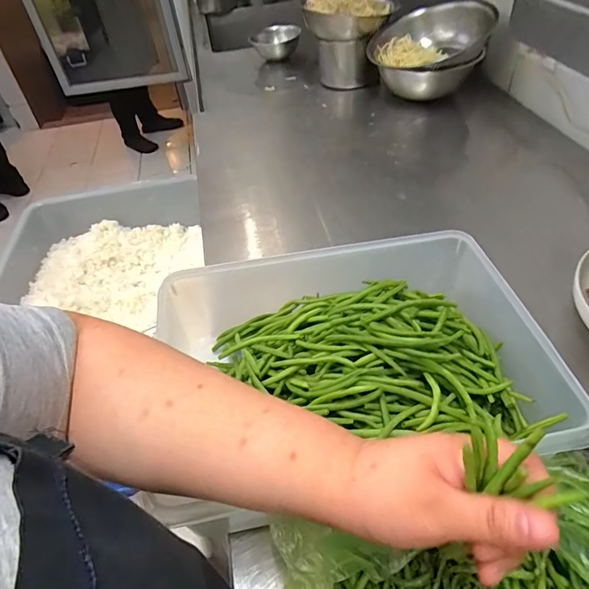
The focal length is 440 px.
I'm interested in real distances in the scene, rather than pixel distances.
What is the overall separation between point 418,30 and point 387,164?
399 millimetres

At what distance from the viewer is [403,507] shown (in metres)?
0.236

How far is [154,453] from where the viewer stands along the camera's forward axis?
28.2 cm

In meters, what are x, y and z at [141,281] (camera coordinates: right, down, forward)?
(-0.347, -0.031, 1.002)

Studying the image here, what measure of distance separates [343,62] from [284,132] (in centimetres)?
25.5

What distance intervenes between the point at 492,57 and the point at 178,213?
77.2 centimetres

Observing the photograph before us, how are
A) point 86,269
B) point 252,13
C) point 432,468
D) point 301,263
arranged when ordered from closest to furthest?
point 432,468 < point 301,263 < point 86,269 < point 252,13

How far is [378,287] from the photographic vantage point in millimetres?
455

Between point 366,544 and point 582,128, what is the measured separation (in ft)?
2.589

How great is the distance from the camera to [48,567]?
162 millimetres

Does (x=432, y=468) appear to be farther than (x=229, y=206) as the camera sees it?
No

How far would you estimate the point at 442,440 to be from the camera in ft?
0.817

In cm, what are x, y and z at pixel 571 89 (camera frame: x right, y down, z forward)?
(48.9, -36.3, 77.9)

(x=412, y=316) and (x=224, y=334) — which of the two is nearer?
(x=412, y=316)

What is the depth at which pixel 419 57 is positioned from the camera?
0.943m

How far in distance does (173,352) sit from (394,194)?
1.766 ft

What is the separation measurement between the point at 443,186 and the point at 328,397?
54.5cm

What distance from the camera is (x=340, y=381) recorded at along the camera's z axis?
395mm

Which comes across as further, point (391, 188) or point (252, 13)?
point (252, 13)

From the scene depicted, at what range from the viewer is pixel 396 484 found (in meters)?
0.242

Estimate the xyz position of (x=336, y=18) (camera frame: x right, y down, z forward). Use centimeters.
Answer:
(9.7, -64.1, 102.5)

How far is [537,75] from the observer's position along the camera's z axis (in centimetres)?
84.3

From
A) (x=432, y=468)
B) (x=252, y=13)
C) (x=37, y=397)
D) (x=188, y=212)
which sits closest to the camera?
(x=432, y=468)
